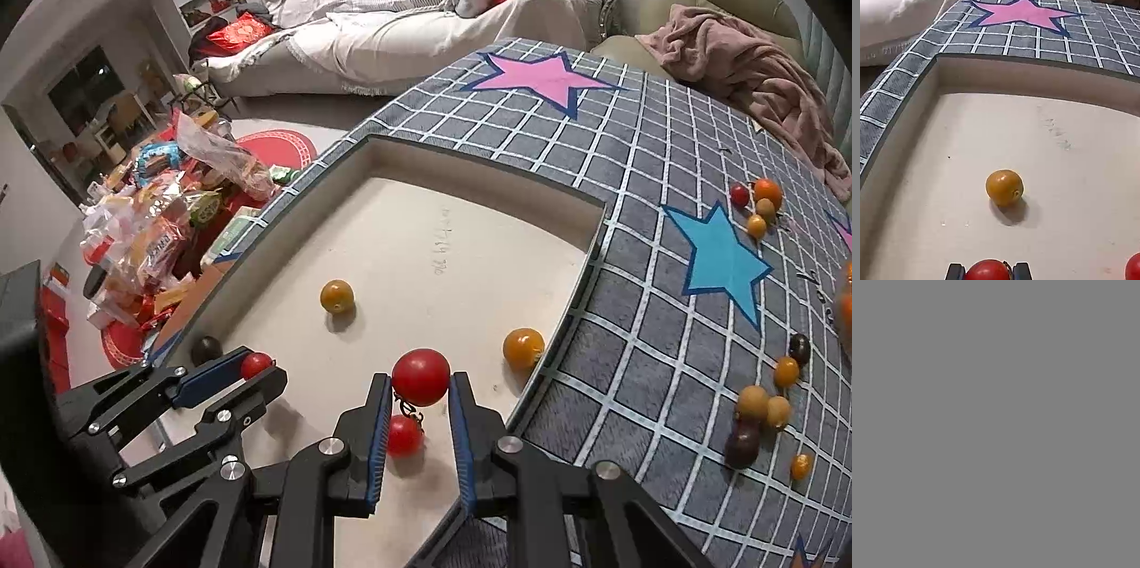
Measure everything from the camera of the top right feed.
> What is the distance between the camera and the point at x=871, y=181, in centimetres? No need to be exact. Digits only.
15
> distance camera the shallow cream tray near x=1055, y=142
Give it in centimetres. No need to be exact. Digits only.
21
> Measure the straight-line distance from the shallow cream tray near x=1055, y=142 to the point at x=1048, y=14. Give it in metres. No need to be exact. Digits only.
0.35
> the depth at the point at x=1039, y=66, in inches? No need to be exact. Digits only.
10
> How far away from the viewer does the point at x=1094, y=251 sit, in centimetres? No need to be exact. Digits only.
15
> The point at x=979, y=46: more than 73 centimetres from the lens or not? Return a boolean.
false
